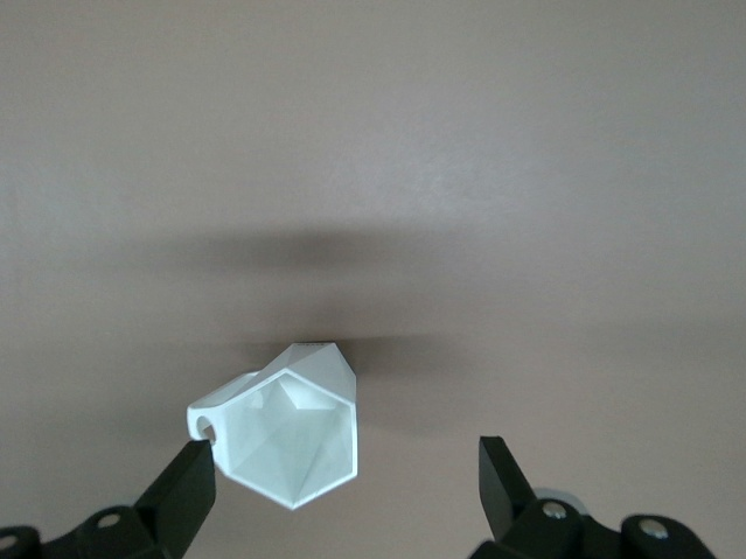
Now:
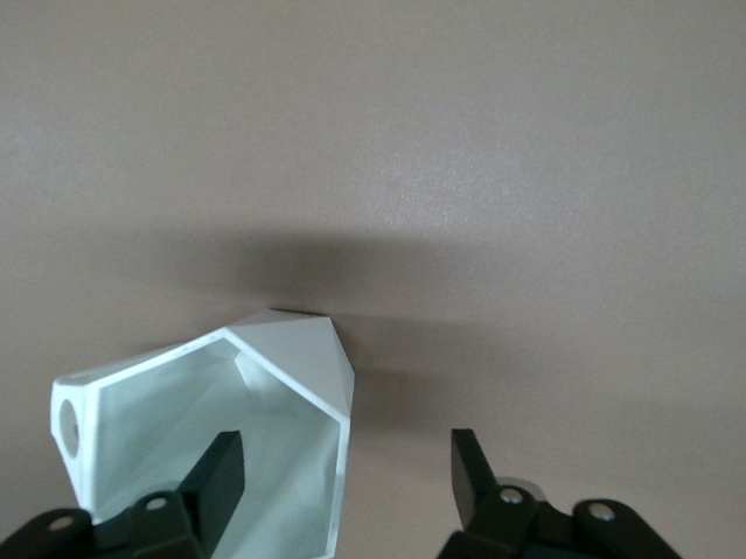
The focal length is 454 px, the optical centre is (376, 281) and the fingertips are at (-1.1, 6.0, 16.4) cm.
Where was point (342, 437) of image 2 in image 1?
[352, 414]
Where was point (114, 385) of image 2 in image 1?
[231, 406]
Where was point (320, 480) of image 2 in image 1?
[342, 442]
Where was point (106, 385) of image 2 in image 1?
[227, 406]
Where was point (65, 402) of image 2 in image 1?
[202, 417]
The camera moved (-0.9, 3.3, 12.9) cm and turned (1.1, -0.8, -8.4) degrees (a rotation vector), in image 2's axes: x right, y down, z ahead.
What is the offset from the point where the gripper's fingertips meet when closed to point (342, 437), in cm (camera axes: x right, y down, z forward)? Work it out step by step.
Match in image 1: (352, 414)
Lens distortion: small, but there's too little parallax to triangulate reliably
Estimated depth ~ 13.4 cm
Right of the camera = (x - centre x) * depth / focal length = (342 - 376) * 13.4 / 454 = -1.0 cm
Down from the camera = (y - centre y) * depth / focal length = (437 - 281) * 13.4 / 454 = 4.6 cm
From the fingertips = (right, down, depth) - fingertips = (-1.0, 4.6, 13.4) - (-1.1, 6.0, 16.4) = (0.1, -1.4, -3.0) cm
If I closed now, would that point be between the fingertips? maybe
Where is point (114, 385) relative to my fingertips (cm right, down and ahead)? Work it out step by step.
Match in image 1: (231, 406)
Lens distortion: small
With the camera's turn undone = (231, 406) rotated by (-1.1, 0.8, 8.4) degrees = (220, 393)
Shift in x = 220 - 114 = 106 px
Pixels from centre = 220 - 376 = -156 px
Depth = (focal length * move right - pixels from centre * move ahead) / shift = (454 * (-0.9) - (-156) * 12.9) / 106 = (-408.6 - (-2012.4)) / 106 = 1603.8 / 106 = 15.1 cm
Right of the camera = (x - centre x) * depth / focal length = (114 - 376) * 15.1 / 454 = -8.7 cm
Down from the camera = (y - centre y) * depth / focal length = (385 - 281) * 15.1 / 454 = 3.5 cm
From the fingertips = (right, down, depth) - fingertips = (-8.7, 3.5, 15.1) - (-1.1, 6.0, 16.4) = (-7.6, -2.5, -1.3) cm
If I closed now, would that point be between the fingertips? no
